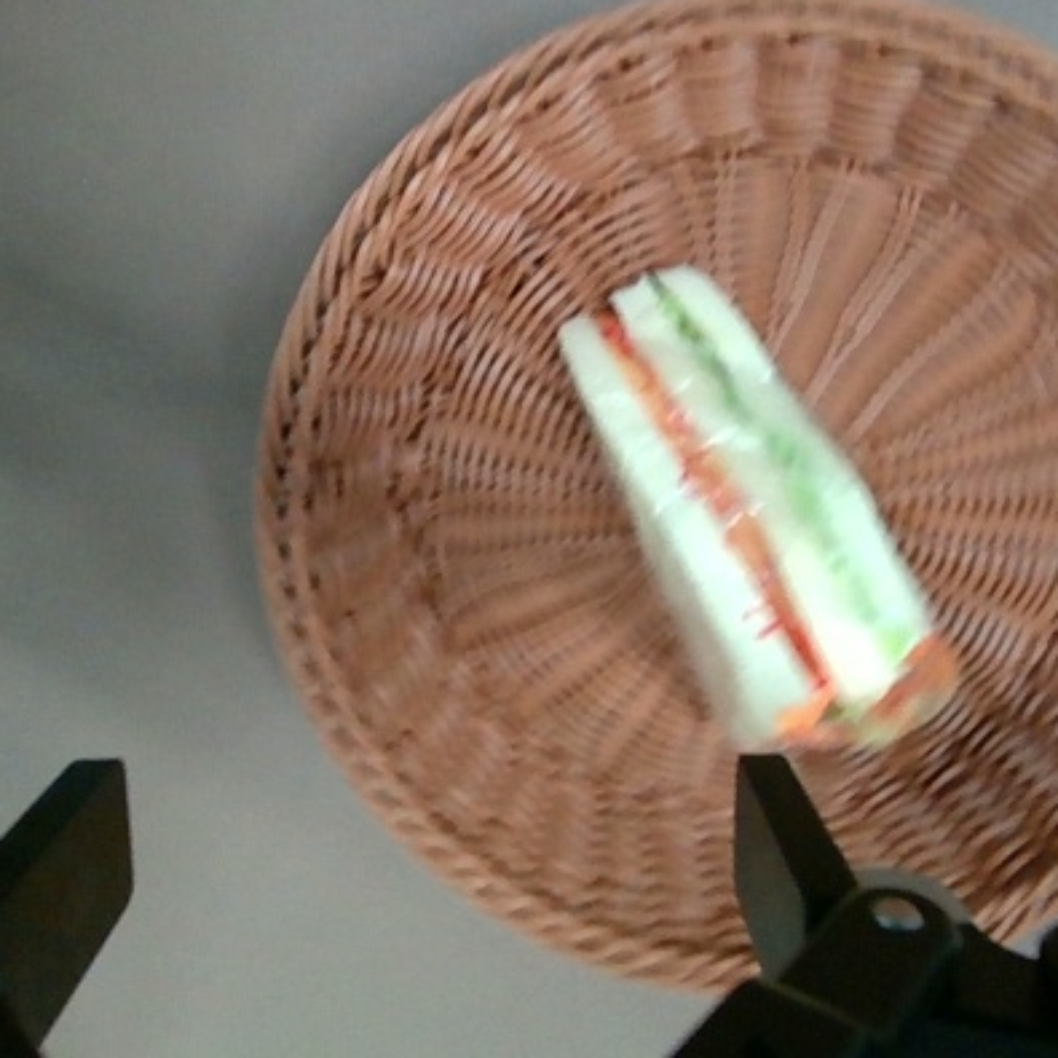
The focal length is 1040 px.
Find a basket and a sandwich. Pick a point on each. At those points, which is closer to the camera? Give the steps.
Basket: pixel (1037, 282), depth ~ 31.5 cm
Sandwich: pixel (759, 537), depth ~ 24.1 cm
Comparison: 24.1 < 31.5
Closer: sandwich
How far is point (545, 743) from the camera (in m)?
0.347
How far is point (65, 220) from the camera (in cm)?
35.0
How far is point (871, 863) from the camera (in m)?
0.330
